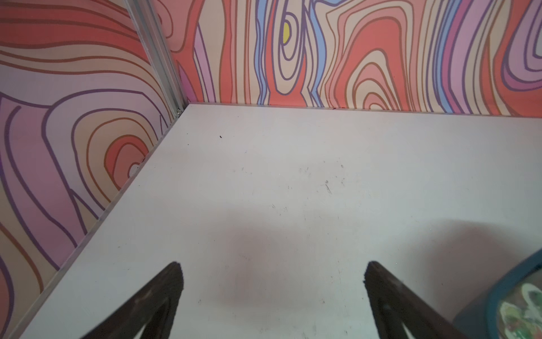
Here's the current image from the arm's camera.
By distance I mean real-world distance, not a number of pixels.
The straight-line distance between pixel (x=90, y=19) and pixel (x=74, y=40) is 4.5 centimeters.
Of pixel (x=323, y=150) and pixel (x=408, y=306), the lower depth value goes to pixel (x=408, y=306).
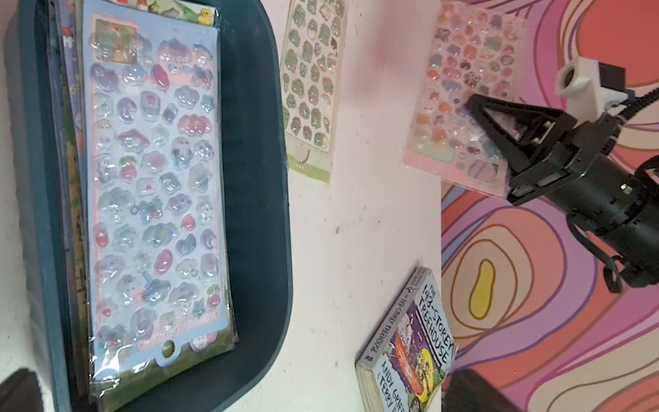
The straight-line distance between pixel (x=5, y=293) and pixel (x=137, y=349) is 7.6 centimeters.
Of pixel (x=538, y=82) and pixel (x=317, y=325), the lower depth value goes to pixel (x=317, y=325).
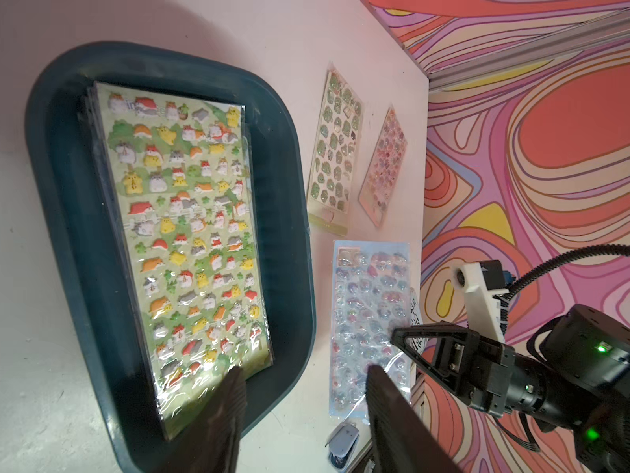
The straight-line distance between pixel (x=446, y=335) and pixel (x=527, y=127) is 51.2 centimeters.
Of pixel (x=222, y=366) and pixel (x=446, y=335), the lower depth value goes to pixel (x=222, y=366).
